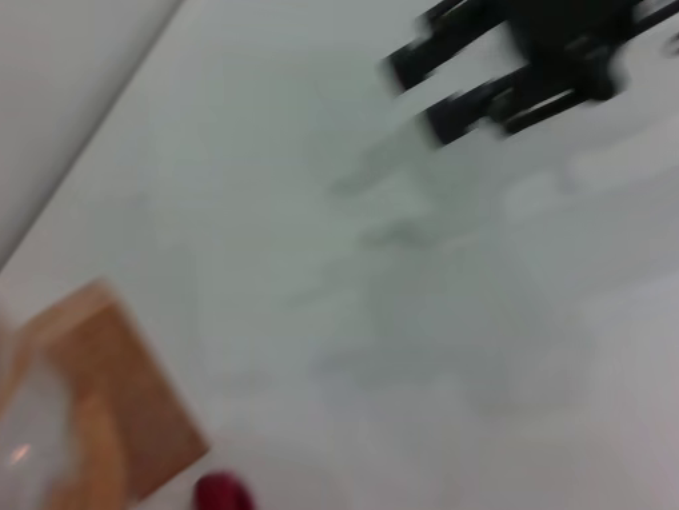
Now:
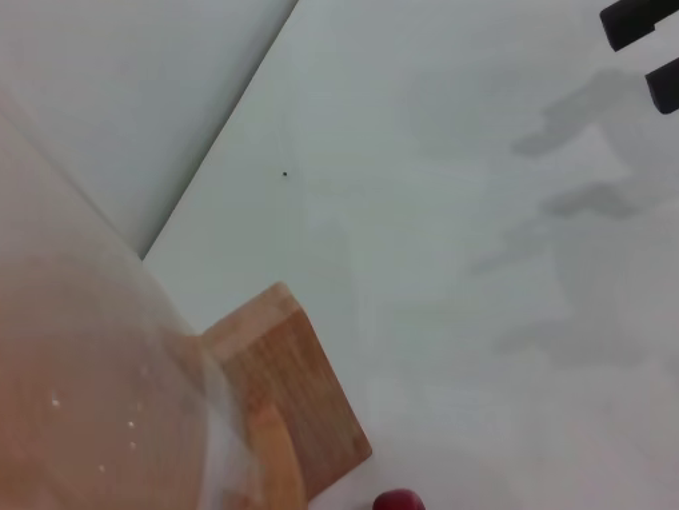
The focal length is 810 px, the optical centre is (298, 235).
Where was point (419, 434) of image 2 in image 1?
[253, 430]
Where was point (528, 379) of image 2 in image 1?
[352, 377]
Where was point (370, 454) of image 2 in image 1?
[207, 450]
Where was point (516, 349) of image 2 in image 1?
[343, 350]
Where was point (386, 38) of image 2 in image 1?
[239, 75]
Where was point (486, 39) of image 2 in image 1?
[327, 78]
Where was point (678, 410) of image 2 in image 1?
[476, 398]
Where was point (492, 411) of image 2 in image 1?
[319, 406]
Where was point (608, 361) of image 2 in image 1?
[420, 357]
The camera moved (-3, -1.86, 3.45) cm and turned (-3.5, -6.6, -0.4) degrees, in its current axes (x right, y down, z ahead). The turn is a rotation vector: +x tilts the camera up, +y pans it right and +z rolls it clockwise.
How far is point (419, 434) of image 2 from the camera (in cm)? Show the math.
Same point in image 1: (253, 430)
Lens distortion: small
With the camera's turn undone = (253, 430) rotated by (3.5, 6.6, 0.4) degrees = (345, 378)
Parallax in x = 345 − 419 = -74 px
Pixels from centre = 345 − 298 = 47 px
Depth = (focal length × move right − pixels from centre × move ahead) ÷ parallax = (810 × (-3) − 47 × 3.45) ÷ (-74) = (-2430 − 162.15) ÷ (-74) = -2592.15 ÷ (-74) = 35.0 cm
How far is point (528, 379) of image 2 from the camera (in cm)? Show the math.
Same point in image 1: (352, 377)
Lens distortion: small
With the camera's turn undone = (352, 377) rotated by (3.5, 6.6, 0.4) degrees = (445, 329)
Parallax in x = 445 − 528 = -83 px
Pixels from centre = 445 − 298 = 147 px
Depth = (focal length × move right − pixels from centre × move ahead) ÷ parallax = (810 × (-3) − 147 × 3.45) ÷ (-83) = (-2430 − 507.15) ÷ (-83) = -2937.15 ÷ (-83) = 35.4 cm
